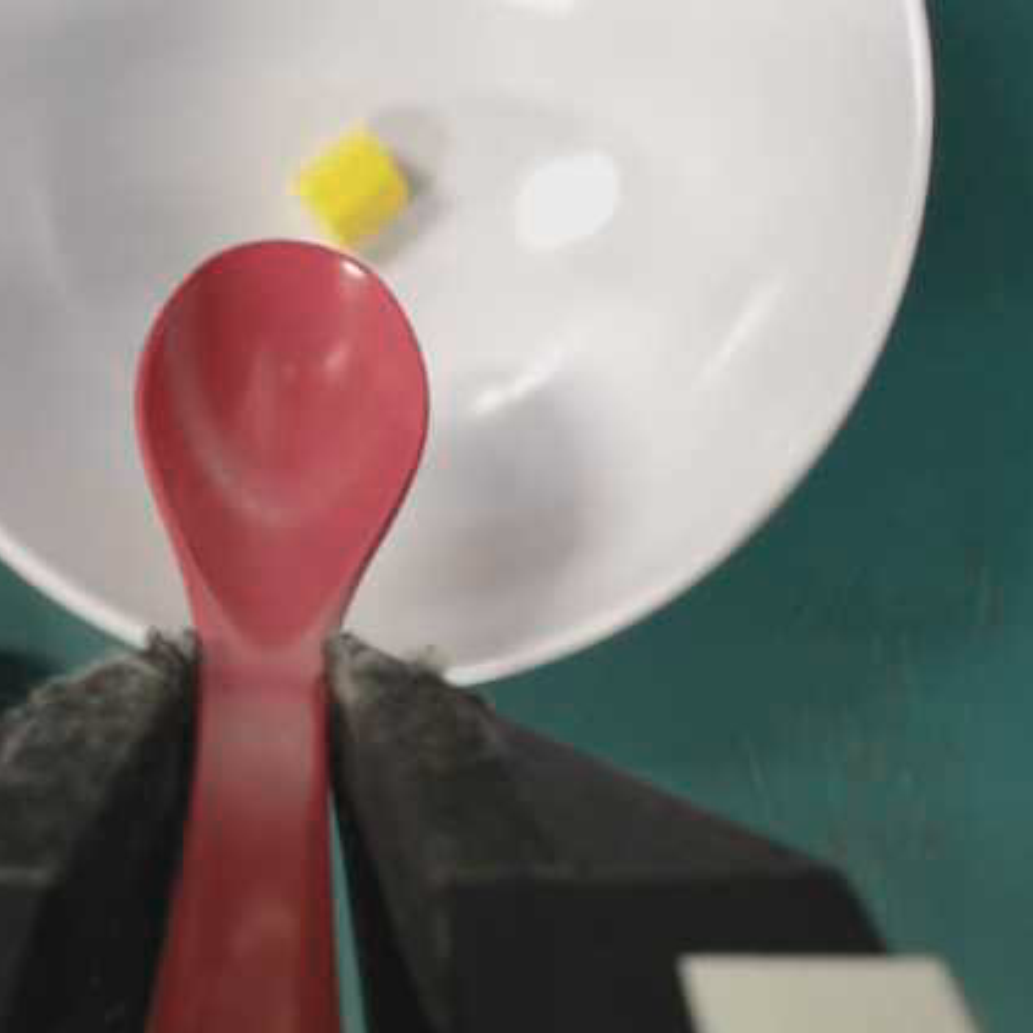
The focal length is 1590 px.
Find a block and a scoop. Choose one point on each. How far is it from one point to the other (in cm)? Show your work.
Block: pixel (350, 184), depth ≈ 25.3 cm
Scoop: pixel (282, 428), depth ≈ 18.4 cm
Difference in the image plane ≈ 4.8 cm
Depth difference = 25.3 - 18.4 = 6.9 cm
Distance = √(difference in the image plane² + depth difference²) = √(4.8² + 6.9²) = 8.4 cm
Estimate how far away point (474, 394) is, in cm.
26.1
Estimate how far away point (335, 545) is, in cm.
16.8
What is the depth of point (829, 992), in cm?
7.5
